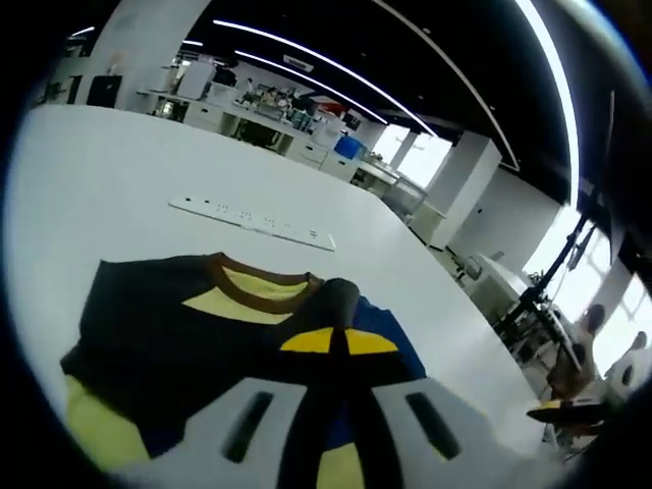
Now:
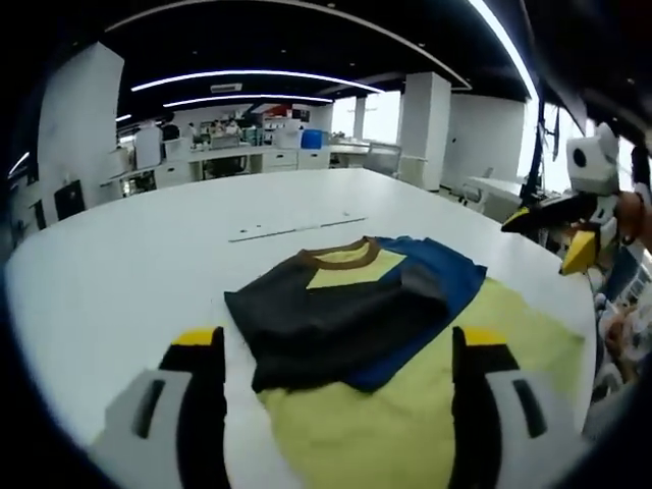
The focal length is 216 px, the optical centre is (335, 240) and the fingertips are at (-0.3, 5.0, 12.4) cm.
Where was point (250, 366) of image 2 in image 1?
[74, 344]
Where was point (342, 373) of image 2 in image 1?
[139, 422]
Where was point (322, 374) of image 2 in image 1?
[117, 406]
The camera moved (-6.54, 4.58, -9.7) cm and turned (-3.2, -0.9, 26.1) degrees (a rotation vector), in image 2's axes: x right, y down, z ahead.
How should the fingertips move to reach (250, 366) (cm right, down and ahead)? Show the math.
Same point in image 1: (74, 344)
Lens distortion: too large to triangulate
Depth by eye: about 15.9 cm
Right of the camera: about -7.7 cm
Down from the camera: about 11.3 cm
From the fingertips = (right, down, depth) - fingertips = (-7.7, 11.3, 15.9) - (-0.3, 5.0, 12.4) = (-7.4, 6.3, 3.5) cm
If I closed now, would that point be between the fingertips? no
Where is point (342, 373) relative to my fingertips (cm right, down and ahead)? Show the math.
Same point in image 1: (139, 422)
Lens distortion: too large to triangulate
Depth by eye: about 15.7 cm
Right of the camera: about 0.6 cm
Down from the camera: about 11.2 cm
From the fingertips = (right, down, depth) - fingertips = (0.6, 11.2, 15.7) - (-0.3, 5.0, 12.4) = (0.9, 6.2, 3.3) cm
If I closed now, would that point be between the fingertips? no
